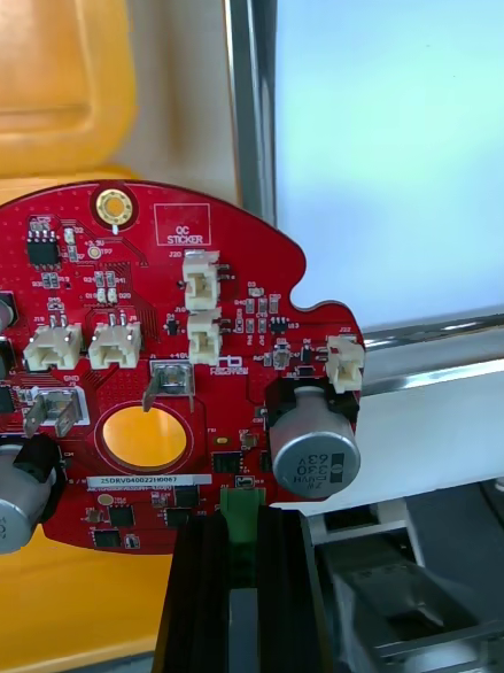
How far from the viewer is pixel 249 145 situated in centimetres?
21.0

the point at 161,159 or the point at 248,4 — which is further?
the point at 161,159

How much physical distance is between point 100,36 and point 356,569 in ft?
2.177

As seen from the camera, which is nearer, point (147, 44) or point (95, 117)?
point (95, 117)

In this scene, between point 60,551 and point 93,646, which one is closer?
point 93,646

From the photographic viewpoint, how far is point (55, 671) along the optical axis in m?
0.296

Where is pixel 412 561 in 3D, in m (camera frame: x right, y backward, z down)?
(0.223, -0.638, 0.311)

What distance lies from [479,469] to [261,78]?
0.360 m

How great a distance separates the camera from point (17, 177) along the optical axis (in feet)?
0.517

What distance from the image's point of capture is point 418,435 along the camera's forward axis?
0.360 m

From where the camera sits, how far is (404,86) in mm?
228

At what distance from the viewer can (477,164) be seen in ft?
0.842

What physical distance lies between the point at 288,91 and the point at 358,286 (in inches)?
4.74

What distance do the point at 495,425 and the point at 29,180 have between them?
1.233ft

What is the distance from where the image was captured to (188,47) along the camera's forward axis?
0.204 m

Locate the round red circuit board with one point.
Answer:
(156, 349)

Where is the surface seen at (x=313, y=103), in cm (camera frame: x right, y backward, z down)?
(3.2, -22.3, -11.8)

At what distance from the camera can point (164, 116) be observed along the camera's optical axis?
0.216 meters
